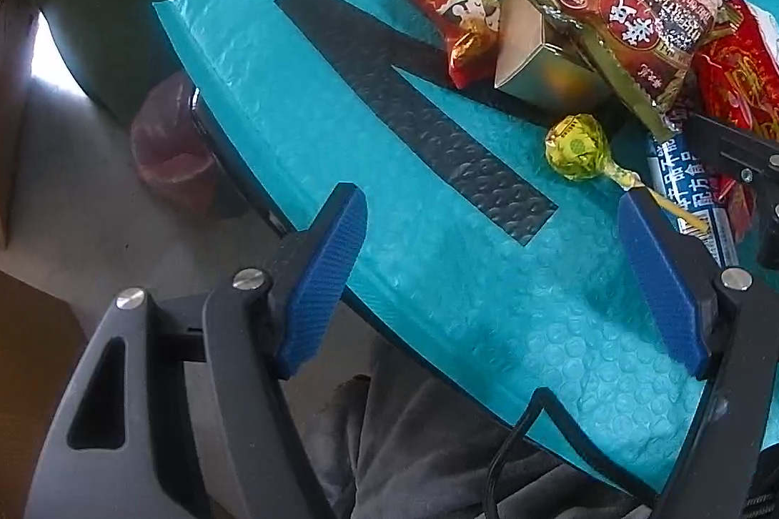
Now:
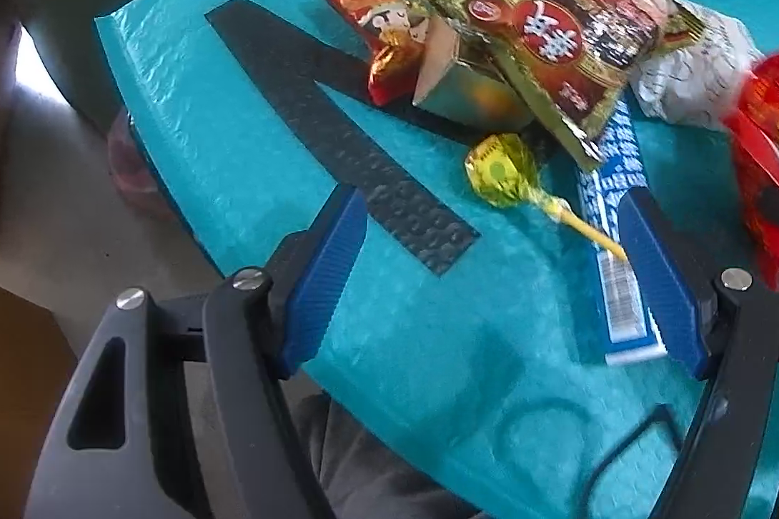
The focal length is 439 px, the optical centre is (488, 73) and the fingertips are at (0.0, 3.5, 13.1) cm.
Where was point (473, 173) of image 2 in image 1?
[554, 149]
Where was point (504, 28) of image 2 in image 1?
[590, 15]
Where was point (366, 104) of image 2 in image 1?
[443, 87]
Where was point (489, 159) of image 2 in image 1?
[569, 136]
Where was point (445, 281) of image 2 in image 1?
[529, 250]
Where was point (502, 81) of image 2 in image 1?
[584, 64]
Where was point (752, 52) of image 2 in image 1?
out of view
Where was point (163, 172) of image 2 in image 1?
[244, 155]
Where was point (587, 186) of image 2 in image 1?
[664, 158]
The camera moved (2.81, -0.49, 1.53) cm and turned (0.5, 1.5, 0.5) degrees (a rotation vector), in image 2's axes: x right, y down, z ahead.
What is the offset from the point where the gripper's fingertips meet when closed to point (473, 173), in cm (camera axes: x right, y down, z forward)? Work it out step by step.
Match in image 1: (554, 149)
Lens distortion: small
Without the rotation = (554, 149) rotated by (-0.5, -1.5, -0.5) degrees = (543, 152)
Parallax in x = 543 − 473 = 70 px
Pixels from centre = 543 − 488 = 55 px
Depth = (focal length × move right − pixels from centre × move ahead) ÷ parallax = (439 × 2.81 − 55 × 1.53) ÷ 70 = (1233.59 − 84.15) ÷ 70 = 1149.44 ÷ 70 = 16.4 cm
Right of the camera = (x − centre x) × depth ÷ focal length = (473 − 488) × 16.4 ÷ 439 = -0.6 cm
Down from the camera = (y − centre y) × depth ÷ focal length = (173 − 73) × 16.4 ÷ 439 = 3.7 cm
From the fingertips = (right, down, depth) − fingertips = (-0.6, 3.7, 16.4) − (0.0, 3.5, 13.1) = (-0.6, 0.2, 3.3) cm
Between the fingers? no
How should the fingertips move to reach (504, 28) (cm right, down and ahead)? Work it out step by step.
Match in image 1: (590, 15)
Lens distortion: small
Without the rotation = (590, 15) rotated by (-0.5, -1.5, -0.5) degrees = (577, 18)
Parallax in x = 577 − 504 = 73 px
Pixels from centre = 577 − 488 = 89 px
Depth = (focal length × move right − pixels from centre × move ahead) ÷ parallax = (439 × 2.81 − 89 × 1.53) ÷ 73 = (1233.59 − 136.17) ÷ 73 = 1097.42 ÷ 73 = 15.0 cm
Right of the camera = (x − centre x) × depth ÷ focal length = (504 − 488) × 15.0 ÷ 439 = 0.5 cm
Down from the camera = (y − centre y) × depth ÷ focal length = (28 − 73) × 15.0 ÷ 439 = -1.5 cm
From the fingertips = (right, down, depth) − fingertips = (0.5, -1.5, 15.0) − (0.0, 3.5, 13.1) = (0.5, -5.0, 1.9) cm
Between the fingers? no
